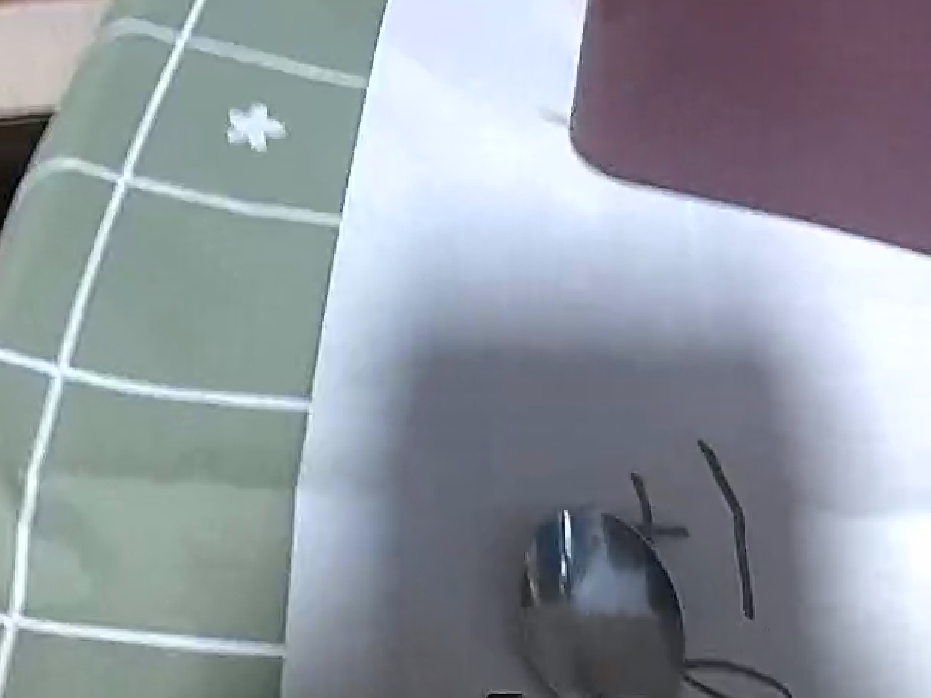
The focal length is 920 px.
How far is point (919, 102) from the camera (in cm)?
17.8
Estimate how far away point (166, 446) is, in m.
0.15
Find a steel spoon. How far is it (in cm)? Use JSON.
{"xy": [602, 615], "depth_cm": 15.5}
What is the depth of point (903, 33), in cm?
16.5
